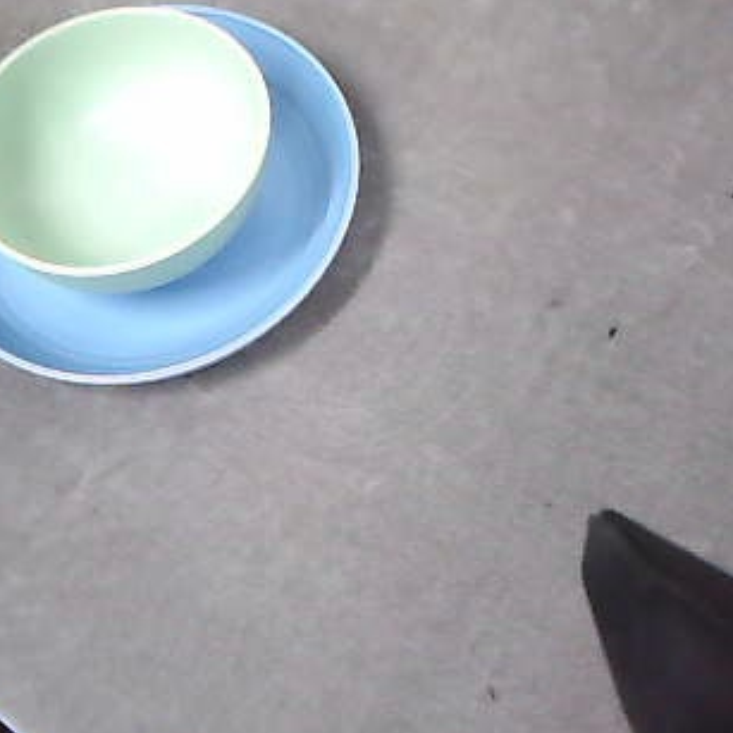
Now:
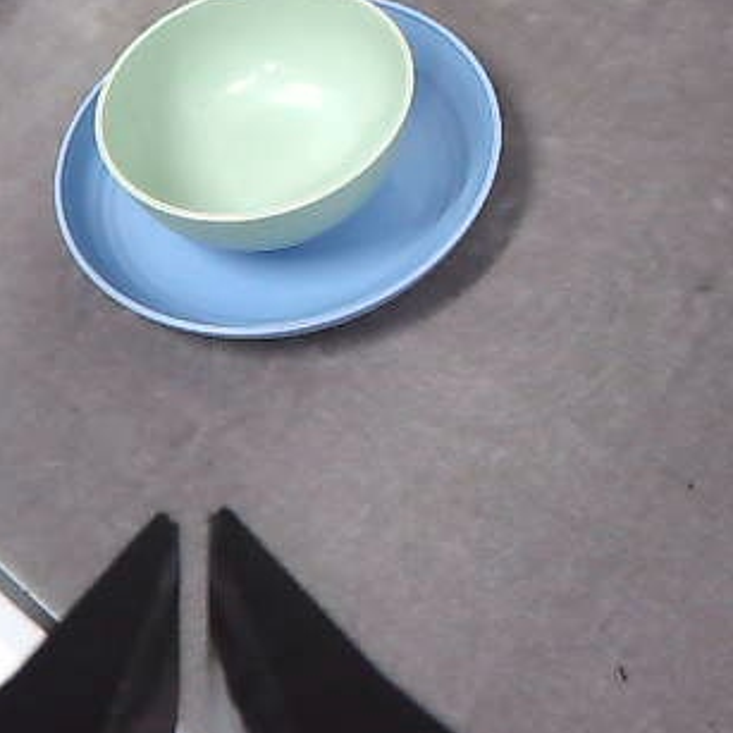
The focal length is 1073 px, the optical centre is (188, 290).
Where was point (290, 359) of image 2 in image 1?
[169, 397]
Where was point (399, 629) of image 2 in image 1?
[286, 666]
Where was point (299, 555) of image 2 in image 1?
[187, 599]
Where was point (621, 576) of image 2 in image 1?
[488, 598]
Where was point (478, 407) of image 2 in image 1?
[350, 436]
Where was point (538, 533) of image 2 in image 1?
[411, 561]
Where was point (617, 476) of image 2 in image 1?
[481, 498]
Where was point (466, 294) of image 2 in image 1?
[335, 320]
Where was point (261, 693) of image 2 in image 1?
on the gripper
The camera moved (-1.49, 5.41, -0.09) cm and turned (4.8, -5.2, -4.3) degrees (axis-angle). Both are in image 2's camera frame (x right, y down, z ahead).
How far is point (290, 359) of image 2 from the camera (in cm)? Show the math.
Match in image 1: (169, 397)
Lens distortion: small
Without the rotation = (169, 397) rotated by (-4.8, 5.2, 4.3) degrees = (255, 491)
Parallax in y = 491 - 359 = 132 px
Pixels from centre = 491 - 290 = 201 px
Depth = (focal length * move down - pixels from centre * move ahead) / parallax = (1073 * 5.41 - 201 * (-0.09)) / 132 = (5804.93 - (-18.09)) / 132 = 5823.02 / 132 = 44.1 cm
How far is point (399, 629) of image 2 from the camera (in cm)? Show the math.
Match in image 1: (286, 666)
Lens distortion: small
Without the rotation = (286, 666) rotated by (-4.8, 5.2, 4.3) degrees = (357, 786)
Parallax in y = 786 - 629 = 157 px
Pixels from centre = 786 - 290 = 496 px
Depth = (focal length * move down - pixels from centre * move ahead) / parallax = (1073 * 5.41 - 496 * (-0.09)) / 157 = (5804.93 - (-44.64)) / 157 = 5849.57 / 157 = 37.3 cm
